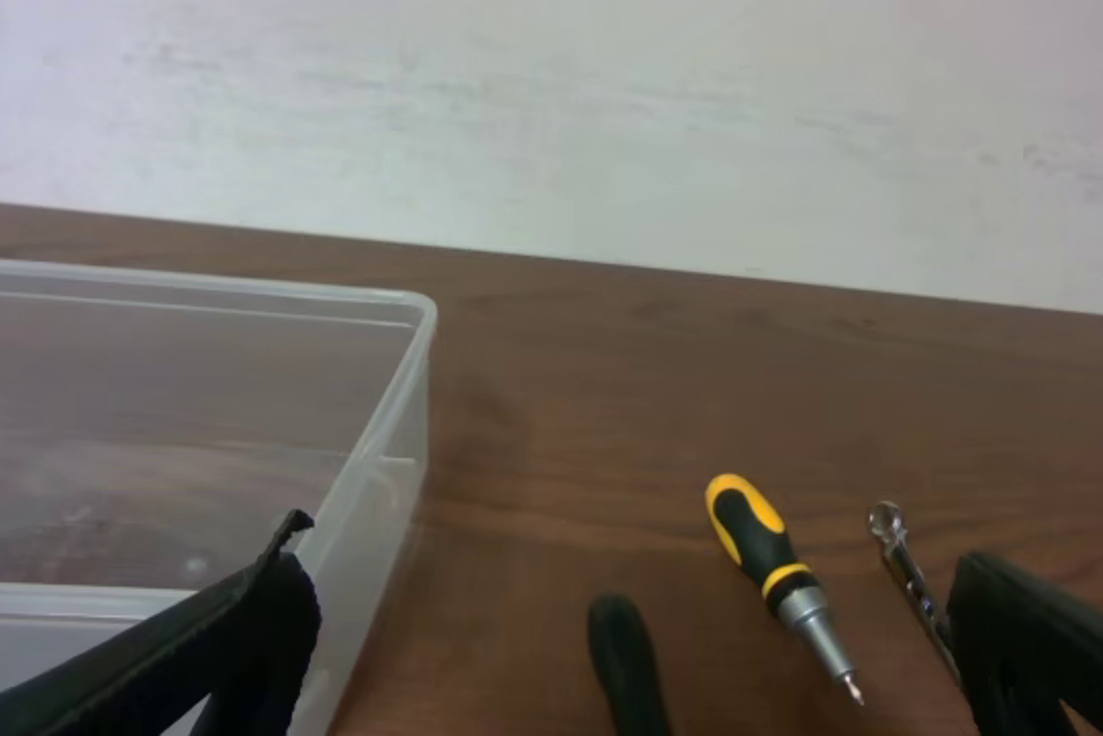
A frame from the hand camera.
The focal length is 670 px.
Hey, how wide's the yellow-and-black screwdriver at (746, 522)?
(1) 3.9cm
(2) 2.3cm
2
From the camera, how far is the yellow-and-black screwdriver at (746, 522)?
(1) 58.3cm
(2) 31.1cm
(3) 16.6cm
2
